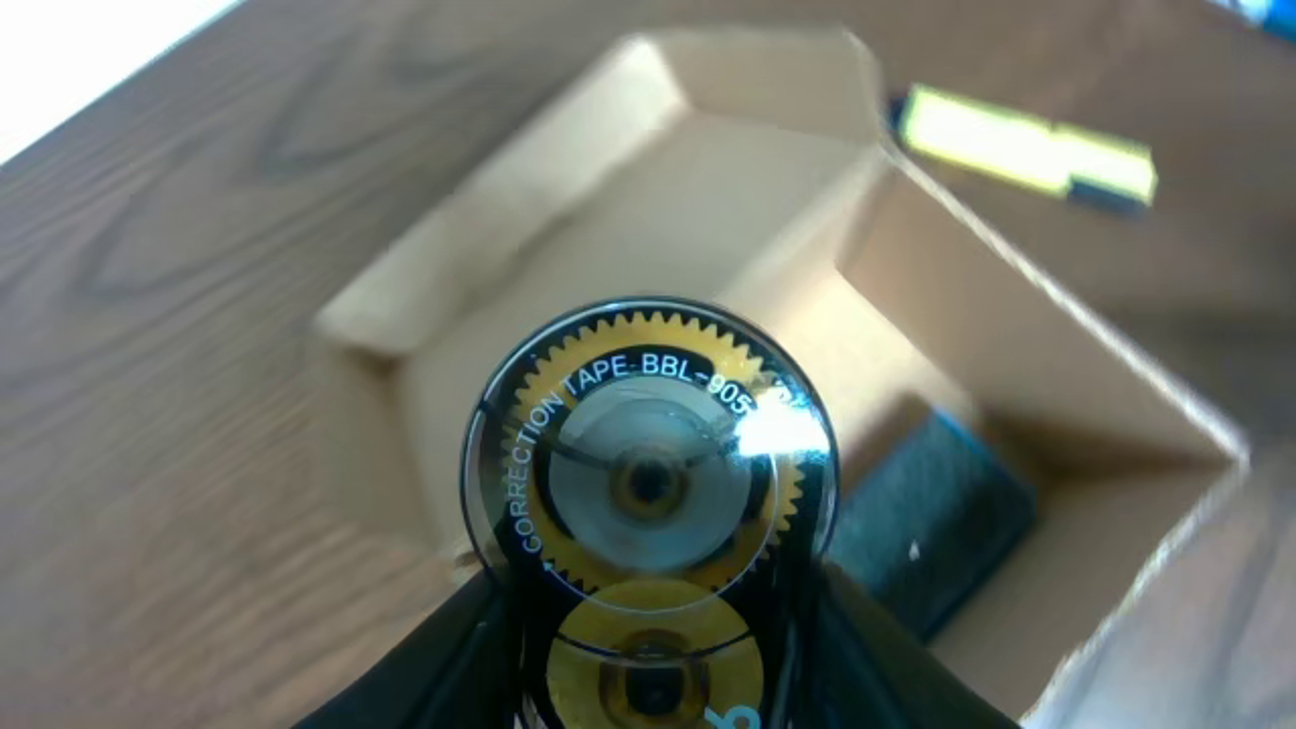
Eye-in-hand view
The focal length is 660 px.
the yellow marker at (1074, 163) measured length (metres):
0.114
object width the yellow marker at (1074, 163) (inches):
1.2
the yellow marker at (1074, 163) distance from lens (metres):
0.294
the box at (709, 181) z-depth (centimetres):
25.6
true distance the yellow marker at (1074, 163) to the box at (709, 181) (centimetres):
17.4
